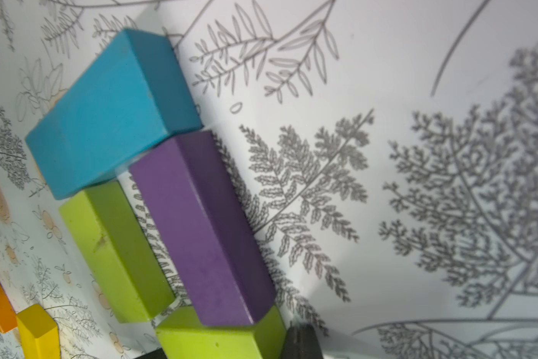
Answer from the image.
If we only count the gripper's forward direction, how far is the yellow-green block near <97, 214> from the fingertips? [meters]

0.029 meters

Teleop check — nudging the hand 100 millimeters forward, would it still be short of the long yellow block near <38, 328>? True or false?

false

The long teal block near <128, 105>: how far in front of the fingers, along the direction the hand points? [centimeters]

1.8 centimeters

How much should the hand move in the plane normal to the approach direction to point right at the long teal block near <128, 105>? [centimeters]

left: 5.2 centimeters, up: 7.5 centimeters

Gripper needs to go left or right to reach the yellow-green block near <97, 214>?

left

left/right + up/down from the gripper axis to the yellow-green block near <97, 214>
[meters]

left: 0.083 meters, up: 0.033 meters

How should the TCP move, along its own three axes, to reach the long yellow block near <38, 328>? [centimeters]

left: 21.3 centimeters, down: 9.9 centimeters, forward: 7.9 centimeters

